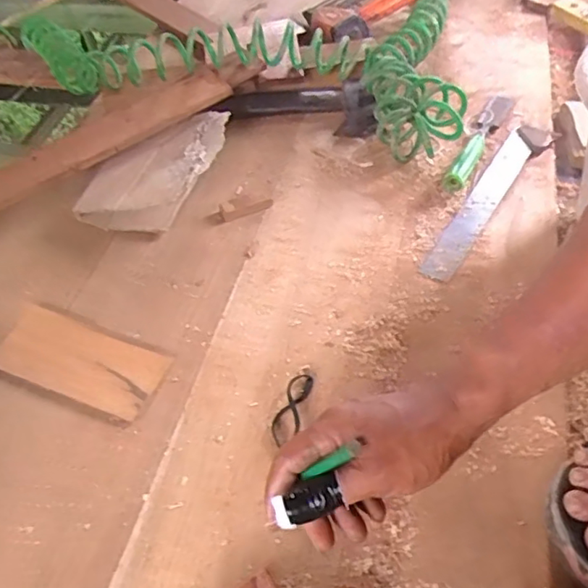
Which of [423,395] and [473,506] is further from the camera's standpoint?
[473,506]

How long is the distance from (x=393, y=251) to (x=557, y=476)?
293 mm

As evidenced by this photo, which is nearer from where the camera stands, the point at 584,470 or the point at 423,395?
the point at 423,395

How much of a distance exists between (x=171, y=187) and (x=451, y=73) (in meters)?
0.507

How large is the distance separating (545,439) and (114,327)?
0.425m

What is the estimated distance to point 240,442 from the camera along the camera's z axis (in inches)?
20.53

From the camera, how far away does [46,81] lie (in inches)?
36.16

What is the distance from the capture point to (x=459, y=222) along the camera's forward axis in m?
0.681

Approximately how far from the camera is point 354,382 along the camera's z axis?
1.826 ft

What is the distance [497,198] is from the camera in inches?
27.76

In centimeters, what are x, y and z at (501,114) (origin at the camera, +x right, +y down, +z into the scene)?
(29.0, -25.1, 81.4)

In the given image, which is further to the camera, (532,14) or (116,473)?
(532,14)

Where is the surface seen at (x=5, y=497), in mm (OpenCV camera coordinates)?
(-245, 172, 493)

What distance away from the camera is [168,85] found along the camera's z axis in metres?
0.773

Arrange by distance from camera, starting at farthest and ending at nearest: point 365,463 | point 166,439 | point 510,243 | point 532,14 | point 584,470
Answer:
point 532,14
point 510,243
point 166,439
point 584,470
point 365,463

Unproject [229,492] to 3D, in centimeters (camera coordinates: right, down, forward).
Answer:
(-5.5, 16.8, 49.3)

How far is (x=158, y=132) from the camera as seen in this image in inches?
28.40

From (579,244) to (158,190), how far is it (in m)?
0.451

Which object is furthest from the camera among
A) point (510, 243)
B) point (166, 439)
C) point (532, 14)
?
point (532, 14)

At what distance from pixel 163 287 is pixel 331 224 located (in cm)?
21.0

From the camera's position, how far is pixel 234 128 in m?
0.808

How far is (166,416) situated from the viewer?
53.9 cm

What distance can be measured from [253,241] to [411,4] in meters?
0.580
